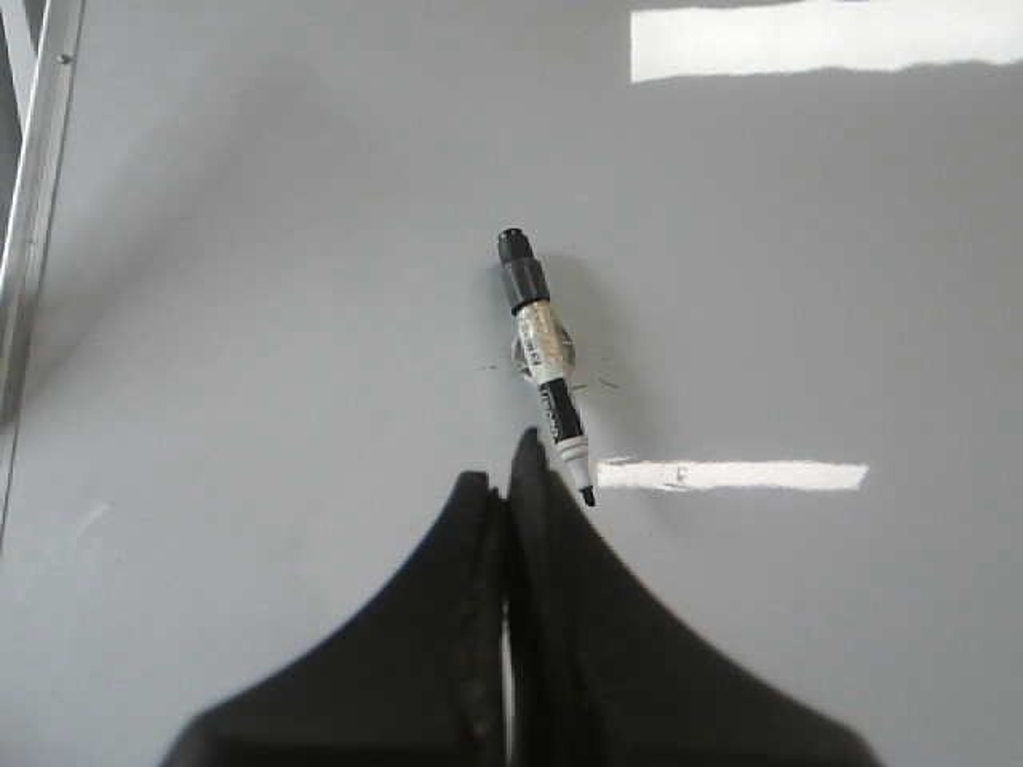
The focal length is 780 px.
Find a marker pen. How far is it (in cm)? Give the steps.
Position in the image: (528, 291)
Edge pixels: (509, 229), (588, 505)
Apparent size = √((588 − 509)² + (505 − 229)²) = 287 px
Physical size ≈ 13.6 cm
Distance = focal length × physical size / apparent size = 780 × 13.6 / 287 = 37.0 cm
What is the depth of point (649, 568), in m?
0.361
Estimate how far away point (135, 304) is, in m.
0.401
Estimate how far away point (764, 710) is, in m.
0.063
